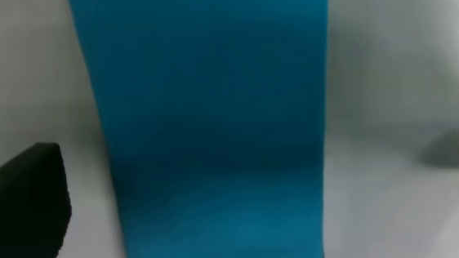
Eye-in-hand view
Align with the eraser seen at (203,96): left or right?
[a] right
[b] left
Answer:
b
